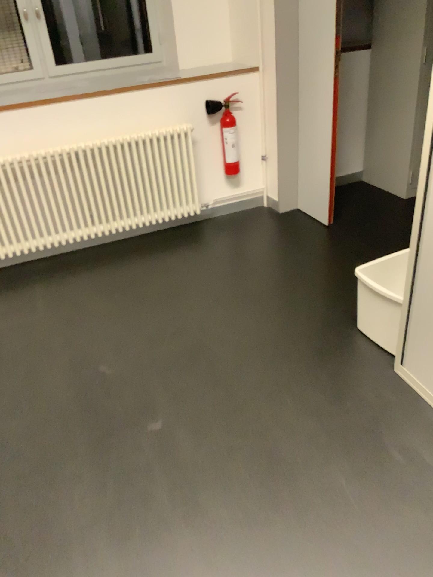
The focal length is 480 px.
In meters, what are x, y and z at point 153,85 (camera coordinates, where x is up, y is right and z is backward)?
(1.23, -0.39, -3.04)

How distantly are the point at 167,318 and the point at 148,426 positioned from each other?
72 centimetres

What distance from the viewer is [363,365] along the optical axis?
2.04m

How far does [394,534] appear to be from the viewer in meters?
1.41

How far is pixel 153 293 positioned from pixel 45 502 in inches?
51.1

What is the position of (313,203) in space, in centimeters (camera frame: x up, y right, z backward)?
(54, 67, -330)

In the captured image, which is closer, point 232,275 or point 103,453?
point 103,453

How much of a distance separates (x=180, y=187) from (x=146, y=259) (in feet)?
1.82

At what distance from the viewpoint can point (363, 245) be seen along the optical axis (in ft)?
9.66

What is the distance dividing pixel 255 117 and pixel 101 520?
2735mm

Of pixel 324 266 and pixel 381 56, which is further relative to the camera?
pixel 381 56

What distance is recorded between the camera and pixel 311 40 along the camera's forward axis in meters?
2.89

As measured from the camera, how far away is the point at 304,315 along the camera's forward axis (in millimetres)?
2385

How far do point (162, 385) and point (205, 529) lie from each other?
0.69 meters

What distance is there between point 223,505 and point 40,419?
841mm

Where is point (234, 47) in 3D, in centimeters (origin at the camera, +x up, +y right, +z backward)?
(169, 14, -349)

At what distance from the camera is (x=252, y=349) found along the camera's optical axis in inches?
86.9

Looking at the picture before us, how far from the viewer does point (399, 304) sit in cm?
190

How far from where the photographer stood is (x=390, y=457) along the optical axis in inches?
64.6

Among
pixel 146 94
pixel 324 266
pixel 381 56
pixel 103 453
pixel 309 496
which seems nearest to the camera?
pixel 309 496

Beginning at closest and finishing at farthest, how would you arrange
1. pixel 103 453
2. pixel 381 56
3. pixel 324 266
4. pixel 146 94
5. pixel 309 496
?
pixel 309 496, pixel 103 453, pixel 324 266, pixel 146 94, pixel 381 56

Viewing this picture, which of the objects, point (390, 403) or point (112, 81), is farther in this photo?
point (112, 81)

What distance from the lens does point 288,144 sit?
334 centimetres
